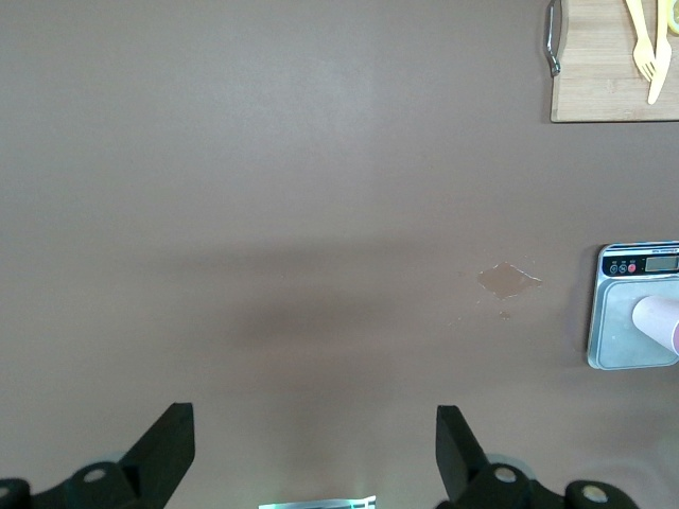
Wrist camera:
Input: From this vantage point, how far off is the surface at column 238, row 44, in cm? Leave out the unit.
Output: 51.4
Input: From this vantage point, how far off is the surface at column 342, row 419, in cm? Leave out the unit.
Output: 65.0
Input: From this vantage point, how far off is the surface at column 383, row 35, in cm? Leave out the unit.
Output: 52.8
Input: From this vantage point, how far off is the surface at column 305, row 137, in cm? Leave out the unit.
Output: 54.8
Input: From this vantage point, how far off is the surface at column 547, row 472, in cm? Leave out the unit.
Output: 71.2
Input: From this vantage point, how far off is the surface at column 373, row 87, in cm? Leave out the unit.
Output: 54.2
